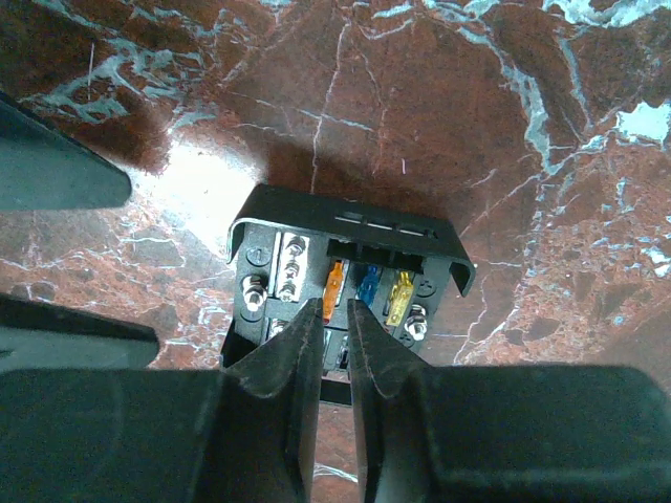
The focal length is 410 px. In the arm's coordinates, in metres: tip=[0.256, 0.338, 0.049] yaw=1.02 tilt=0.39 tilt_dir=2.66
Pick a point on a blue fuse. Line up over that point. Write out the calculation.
Blue fuse: pixel (367, 290)
Spot straight below the gripper: (324, 288)
Gap right in the picture ≈ 0.016 m
Gap up in the picture ≈ 0.002 m
Picture right, in the arm's axes = (cos(yaw), sin(yaw)) = (cos(1.02), sin(1.02)) = (0.523, 0.852)
Picture up, in the arm's axes = (-sin(yaw), cos(yaw)) = (-0.852, 0.523)
Move = gap right × picture right + gap up × picture up = 0.016 × (0.523, 0.852) + 0.002 × (-0.852, 0.523) = (0.007, 0.015) m
Target = tip + move = (0.256, 0.338) + (0.007, 0.015) = (0.263, 0.353) m
Length of the move = √(0.007² + 0.015²) = 0.017 m
Lined up to begin with (within 0.02 m)? 0.017 < 0.02, so yes
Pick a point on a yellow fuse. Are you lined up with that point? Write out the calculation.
Yellow fuse: pixel (402, 292)
Spot straight below the gripper: (324, 288)
Gap right in the picture ≈ 0.029 m
Gap up in the picture ≈ 0.002 m
Picture right, in the arm's axes = (cos(yaw), sin(yaw)) = (cos(1.02), sin(1.02)) = (0.523, 0.852)
Picture up, in the arm's axes = (-sin(yaw), cos(yaw)) = (-0.852, 0.523)
Move = gap right × picture right + gap up × picture up = 0.029 × (0.523, 0.852) + 0.002 × (-0.852, 0.523) = (0.013, 0.026) m
Target = tip + move = (0.256, 0.338) + (0.013, 0.026) = (0.269, 0.364) m
Length of the move = √(0.013² + 0.026²) = 0.029 m
Lined up (within 0.02 m)? 0.029 ≥ 0.02, so no
